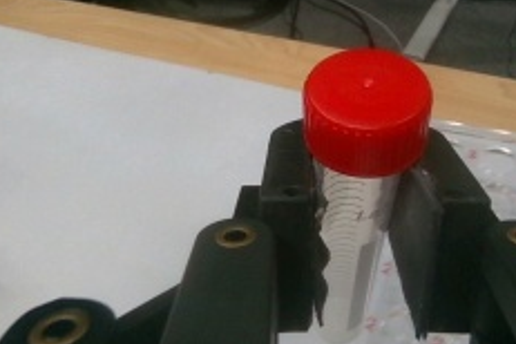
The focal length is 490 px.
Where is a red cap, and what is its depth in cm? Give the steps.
Location: (367, 90)
Opposite edges: (304, 112), (427, 112)
Apparent size = 427 - 304 = 123 px
Physical size ~ 1.7 cm
Distance from the camera = focal length * physical size / apparent size = 490 * 1.7 / 123 = 6.8 cm
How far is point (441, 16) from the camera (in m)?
1.599
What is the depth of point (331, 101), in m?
0.068
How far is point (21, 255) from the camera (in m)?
0.296
